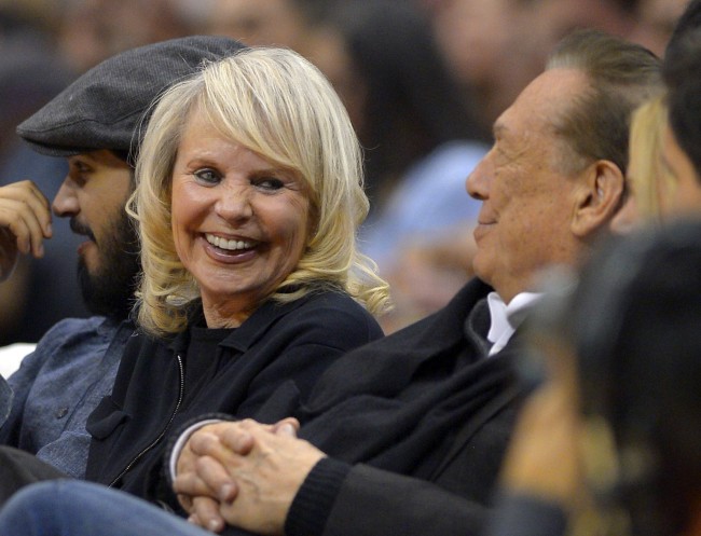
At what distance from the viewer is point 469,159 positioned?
769 cm

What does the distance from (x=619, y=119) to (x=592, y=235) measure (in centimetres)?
20

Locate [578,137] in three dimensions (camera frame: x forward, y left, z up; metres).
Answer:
(4.70, -0.39, 0.22)

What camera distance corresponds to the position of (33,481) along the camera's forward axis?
4.22 m

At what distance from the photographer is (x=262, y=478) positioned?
434 cm

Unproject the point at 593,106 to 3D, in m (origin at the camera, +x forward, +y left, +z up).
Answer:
(4.69, -0.41, 0.27)

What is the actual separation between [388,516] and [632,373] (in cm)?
172

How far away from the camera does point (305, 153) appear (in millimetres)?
5418

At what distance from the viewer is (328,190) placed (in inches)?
217

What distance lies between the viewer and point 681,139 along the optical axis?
3.44 m

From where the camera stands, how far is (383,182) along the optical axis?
27.0 feet

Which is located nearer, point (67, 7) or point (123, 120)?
point (123, 120)

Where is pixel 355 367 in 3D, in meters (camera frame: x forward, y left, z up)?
(4.89, -0.01, -0.18)

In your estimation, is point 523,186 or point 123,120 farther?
point 123,120

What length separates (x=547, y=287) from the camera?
268 cm

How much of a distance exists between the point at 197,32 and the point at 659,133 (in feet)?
30.7

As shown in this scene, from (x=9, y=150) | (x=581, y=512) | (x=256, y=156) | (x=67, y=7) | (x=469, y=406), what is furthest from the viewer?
(x=67, y=7)

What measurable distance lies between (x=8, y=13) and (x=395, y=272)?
19.7 ft

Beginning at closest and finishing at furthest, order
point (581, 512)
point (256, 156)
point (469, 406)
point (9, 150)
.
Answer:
1. point (581, 512)
2. point (469, 406)
3. point (256, 156)
4. point (9, 150)

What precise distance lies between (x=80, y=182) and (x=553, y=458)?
12.4ft

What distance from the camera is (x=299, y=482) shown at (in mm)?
4234

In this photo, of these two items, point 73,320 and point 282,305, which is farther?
point 73,320

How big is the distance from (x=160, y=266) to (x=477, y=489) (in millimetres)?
1846
